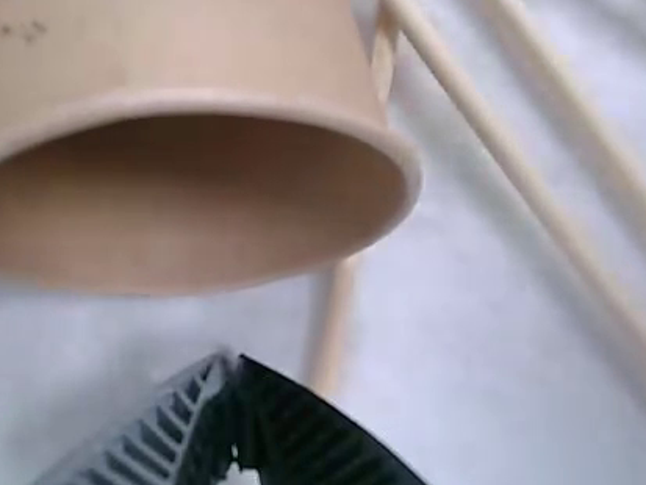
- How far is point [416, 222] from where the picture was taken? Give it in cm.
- 14.5 centimetres.
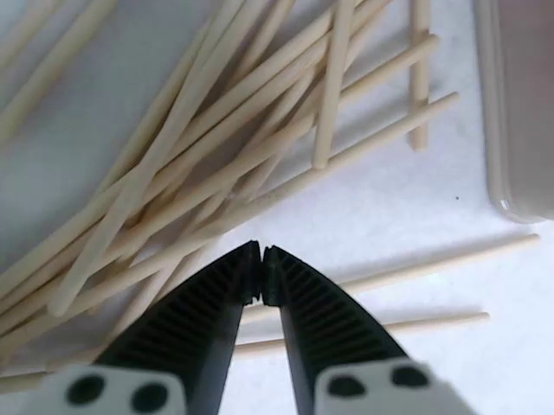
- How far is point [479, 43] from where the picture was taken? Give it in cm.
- 14.9 centimetres.
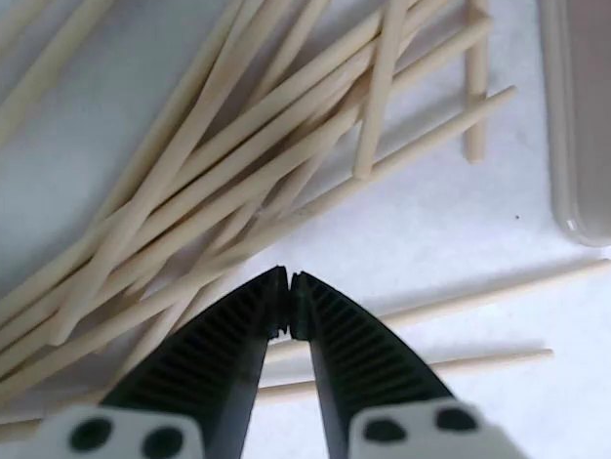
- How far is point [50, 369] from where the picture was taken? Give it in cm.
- 12.8 centimetres.
